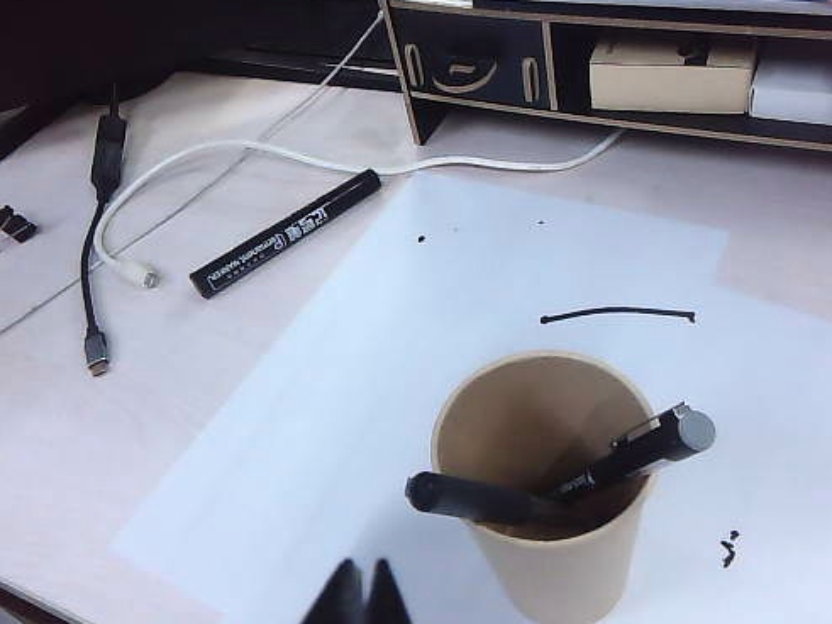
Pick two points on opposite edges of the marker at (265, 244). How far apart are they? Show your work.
Physical span ≈ 13.7 cm
Edges: (197, 287), (377, 175)
Apparent span = √((377 − 197)² + (287 − 175)²) = 212 px
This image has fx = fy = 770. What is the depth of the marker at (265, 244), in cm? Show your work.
Distance from the camera = focal length × physical span ÷ apparent span = 770 × 13.7 ÷ 212 = 49.8 cm
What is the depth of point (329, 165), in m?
0.552
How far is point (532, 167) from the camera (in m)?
0.505
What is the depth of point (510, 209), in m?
0.487
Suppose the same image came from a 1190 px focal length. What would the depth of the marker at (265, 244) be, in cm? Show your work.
Distance from the camera = focal length × physical span ÷ apparent span = 1190 × 13.7 ÷ 212 = 76.9 cm
